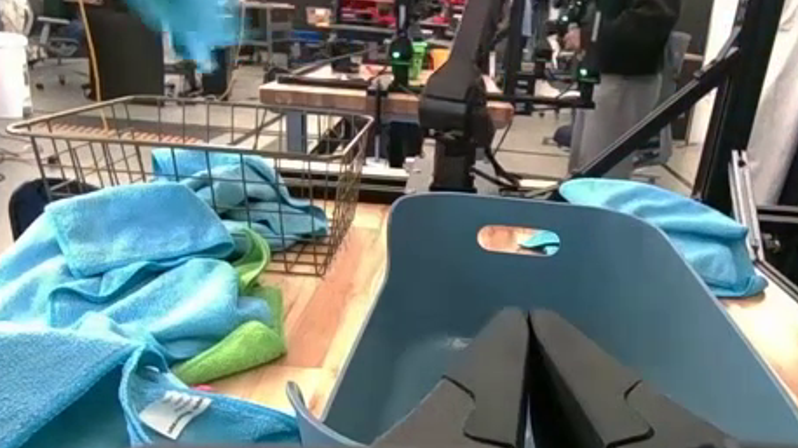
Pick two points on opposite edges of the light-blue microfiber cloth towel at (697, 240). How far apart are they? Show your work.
True span ≈ 20.7 cm
Opposite edges: (601, 180), (765, 282)
Apparent span = √((765 − 601)² + (282 − 180)²) = 193 px
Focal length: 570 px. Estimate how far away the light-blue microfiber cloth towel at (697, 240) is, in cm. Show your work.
Distance = focal length × true span ÷ apparent span = 570 × 20.7 ÷ 193 = 61.1 cm
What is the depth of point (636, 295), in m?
0.392
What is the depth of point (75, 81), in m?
5.085
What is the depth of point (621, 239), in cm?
40.6
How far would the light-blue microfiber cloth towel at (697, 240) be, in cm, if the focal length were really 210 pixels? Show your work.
Distance = focal length × true span ÷ apparent span = 210 × 20.7 ÷ 193 = 22.5 cm
